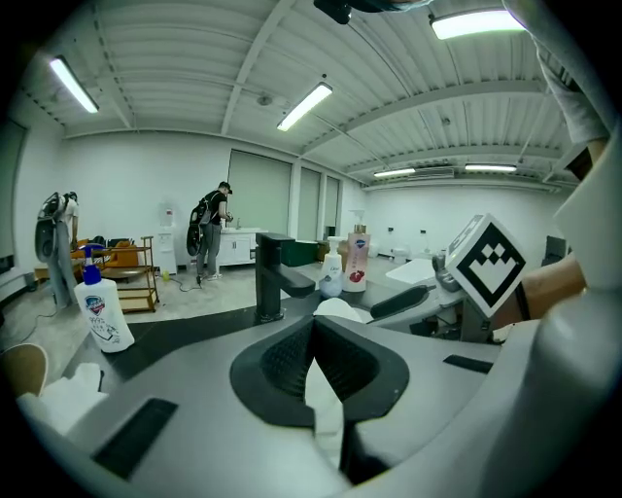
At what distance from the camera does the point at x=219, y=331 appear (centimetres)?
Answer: about 22.8 centimetres
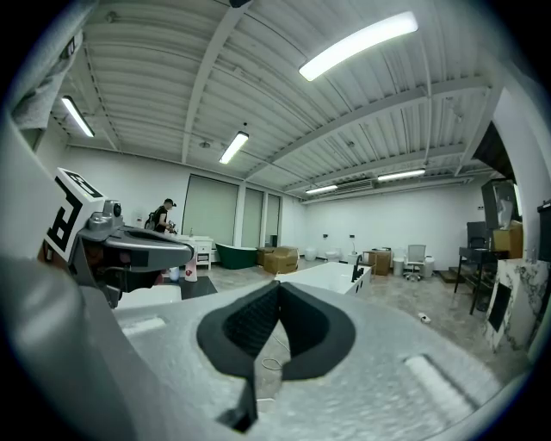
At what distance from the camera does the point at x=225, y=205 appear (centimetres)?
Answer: about 411.2 centimetres
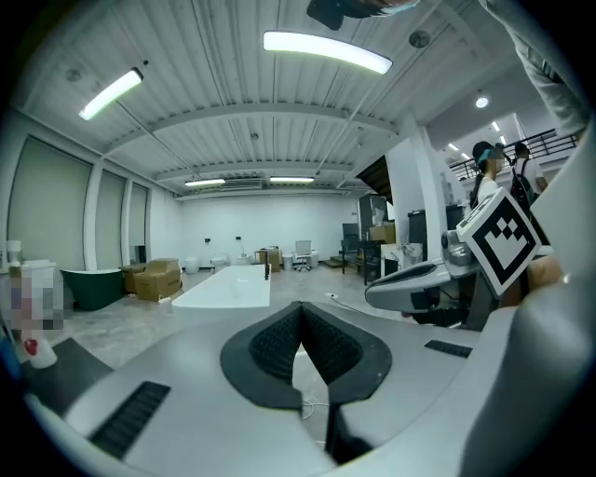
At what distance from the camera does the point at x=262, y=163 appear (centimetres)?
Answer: about 330.8 centimetres
